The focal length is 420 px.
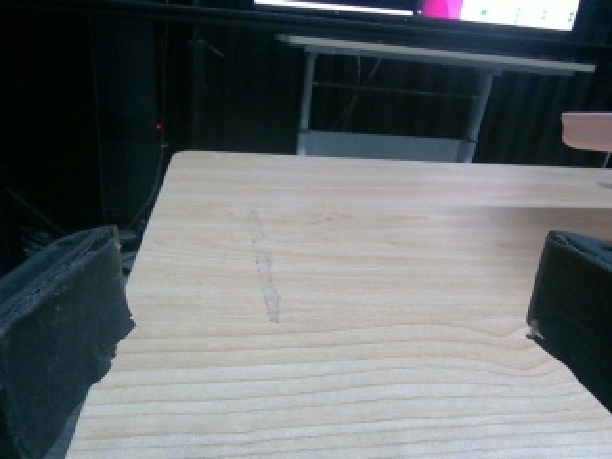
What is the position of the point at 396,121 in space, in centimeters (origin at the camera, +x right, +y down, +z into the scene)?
(27.3, -32.5, 126.2)

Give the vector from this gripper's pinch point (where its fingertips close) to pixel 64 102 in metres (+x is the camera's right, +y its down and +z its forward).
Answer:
(-0.566, -0.303, 0.822)

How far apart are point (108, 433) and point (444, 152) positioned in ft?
3.660

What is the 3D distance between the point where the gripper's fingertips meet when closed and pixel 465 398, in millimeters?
123

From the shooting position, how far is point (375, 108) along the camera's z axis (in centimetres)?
123.5

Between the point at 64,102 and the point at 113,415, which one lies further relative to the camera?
the point at 64,102

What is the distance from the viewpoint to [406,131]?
1268mm

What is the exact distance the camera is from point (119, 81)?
3.111 ft

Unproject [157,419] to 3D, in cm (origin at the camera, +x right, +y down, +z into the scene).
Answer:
(-5.7, 7.3, 15.6)

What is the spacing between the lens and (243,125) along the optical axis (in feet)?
3.799

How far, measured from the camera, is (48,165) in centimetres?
98.7

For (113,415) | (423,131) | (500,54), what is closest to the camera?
(113,415)

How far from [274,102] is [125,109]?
1.280 feet

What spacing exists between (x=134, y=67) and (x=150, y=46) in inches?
2.40

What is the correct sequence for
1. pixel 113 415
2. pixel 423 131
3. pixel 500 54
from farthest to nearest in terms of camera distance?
pixel 423 131 → pixel 500 54 → pixel 113 415

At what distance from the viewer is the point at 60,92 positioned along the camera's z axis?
0.926 metres

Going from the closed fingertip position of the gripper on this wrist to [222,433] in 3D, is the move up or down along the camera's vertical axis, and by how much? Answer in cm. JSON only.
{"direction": "down", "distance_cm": 7.0}

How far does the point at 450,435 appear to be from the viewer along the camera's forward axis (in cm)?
17.1

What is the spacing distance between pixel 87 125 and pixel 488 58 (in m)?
0.926

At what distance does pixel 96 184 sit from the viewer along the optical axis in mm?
1034

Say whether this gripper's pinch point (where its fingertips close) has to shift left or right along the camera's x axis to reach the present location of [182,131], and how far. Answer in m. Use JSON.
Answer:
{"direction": "left", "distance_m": 0.311}

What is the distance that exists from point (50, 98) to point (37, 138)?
0.104 metres

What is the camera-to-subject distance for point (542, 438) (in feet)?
0.572

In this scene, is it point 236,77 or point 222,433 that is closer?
point 222,433

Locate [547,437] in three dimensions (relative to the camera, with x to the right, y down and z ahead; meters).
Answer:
(0.101, 0.087, 0.176)

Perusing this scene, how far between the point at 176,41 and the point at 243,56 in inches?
7.92
